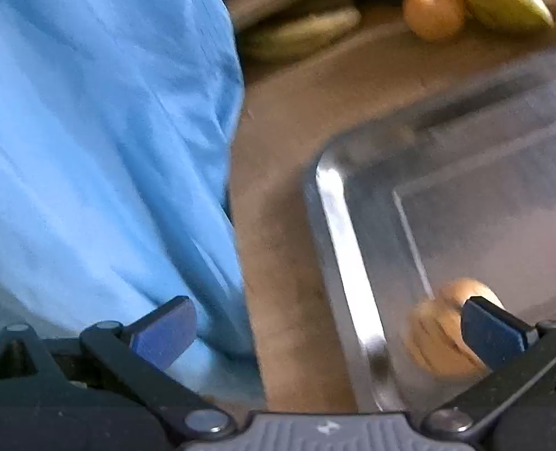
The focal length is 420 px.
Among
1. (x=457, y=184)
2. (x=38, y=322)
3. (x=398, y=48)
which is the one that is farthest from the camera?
(x=398, y=48)

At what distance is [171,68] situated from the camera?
0.926 feet

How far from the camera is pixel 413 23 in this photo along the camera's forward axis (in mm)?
272

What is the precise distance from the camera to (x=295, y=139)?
0.32 metres

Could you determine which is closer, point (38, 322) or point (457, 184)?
point (38, 322)

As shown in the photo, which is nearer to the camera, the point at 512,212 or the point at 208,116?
the point at 512,212

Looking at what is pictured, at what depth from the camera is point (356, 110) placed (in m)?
0.30

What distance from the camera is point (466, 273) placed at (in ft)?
0.74

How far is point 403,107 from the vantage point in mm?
267

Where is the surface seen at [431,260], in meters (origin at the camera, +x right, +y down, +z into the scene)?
(0.093, 0.022, 0.239)

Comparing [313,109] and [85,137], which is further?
[313,109]

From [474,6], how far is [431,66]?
0.193ft

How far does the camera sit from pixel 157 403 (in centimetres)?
6.8

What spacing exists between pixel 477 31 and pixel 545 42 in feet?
0.19

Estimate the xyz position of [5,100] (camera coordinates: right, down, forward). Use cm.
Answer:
(-14.2, -6.0, 17.1)

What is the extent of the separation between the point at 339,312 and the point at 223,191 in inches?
5.48

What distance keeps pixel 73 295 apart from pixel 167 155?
0.11 metres

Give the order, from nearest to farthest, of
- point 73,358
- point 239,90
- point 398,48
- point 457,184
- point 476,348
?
point 73,358
point 476,348
point 457,184
point 398,48
point 239,90

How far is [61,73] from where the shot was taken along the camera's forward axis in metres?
0.20

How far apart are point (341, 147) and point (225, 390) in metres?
0.23

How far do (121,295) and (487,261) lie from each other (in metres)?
0.21

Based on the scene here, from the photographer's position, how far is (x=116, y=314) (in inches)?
8.79

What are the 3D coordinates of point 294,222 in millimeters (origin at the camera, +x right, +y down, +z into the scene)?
(12, -2, 295)
